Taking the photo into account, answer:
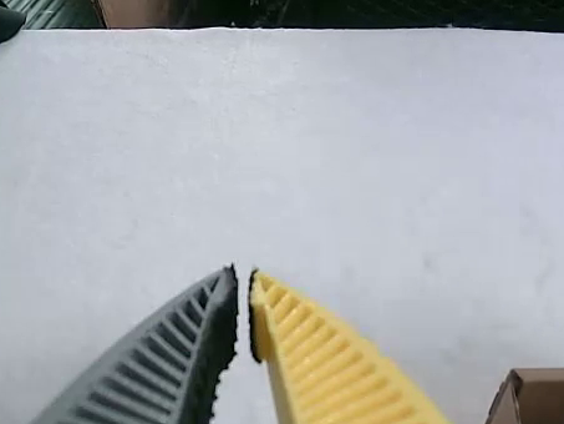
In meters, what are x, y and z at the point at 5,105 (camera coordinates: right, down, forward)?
(-0.203, -0.078, 0.411)

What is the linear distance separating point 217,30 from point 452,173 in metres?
0.24

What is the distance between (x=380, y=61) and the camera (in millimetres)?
394

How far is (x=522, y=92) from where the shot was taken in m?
0.35

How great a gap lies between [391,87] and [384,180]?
8.8 cm

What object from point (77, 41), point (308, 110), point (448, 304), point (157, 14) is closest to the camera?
point (448, 304)

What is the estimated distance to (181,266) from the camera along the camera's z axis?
0.29m

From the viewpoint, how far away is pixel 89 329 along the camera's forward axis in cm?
26.8

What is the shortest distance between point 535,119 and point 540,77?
4.2cm

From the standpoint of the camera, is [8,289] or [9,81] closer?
[8,289]

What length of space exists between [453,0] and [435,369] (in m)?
0.55

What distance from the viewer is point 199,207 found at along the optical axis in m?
0.32

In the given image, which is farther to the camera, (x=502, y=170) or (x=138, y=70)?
(x=138, y=70)

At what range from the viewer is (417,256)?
0.28 metres

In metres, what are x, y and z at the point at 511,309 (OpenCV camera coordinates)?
(0.101, 0.043, 0.250)

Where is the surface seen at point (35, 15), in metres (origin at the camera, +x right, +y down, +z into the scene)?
(-0.470, -0.374, 1.065)

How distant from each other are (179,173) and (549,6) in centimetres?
54.5

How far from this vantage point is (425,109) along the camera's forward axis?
353 mm

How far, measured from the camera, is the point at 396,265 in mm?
274

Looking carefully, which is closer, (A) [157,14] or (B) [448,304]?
(B) [448,304]

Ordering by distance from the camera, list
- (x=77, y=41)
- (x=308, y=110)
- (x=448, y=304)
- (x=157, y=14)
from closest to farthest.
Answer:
(x=448, y=304) → (x=308, y=110) → (x=77, y=41) → (x=157, y=14)

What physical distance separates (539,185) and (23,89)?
364 millimetres

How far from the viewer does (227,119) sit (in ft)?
1.21
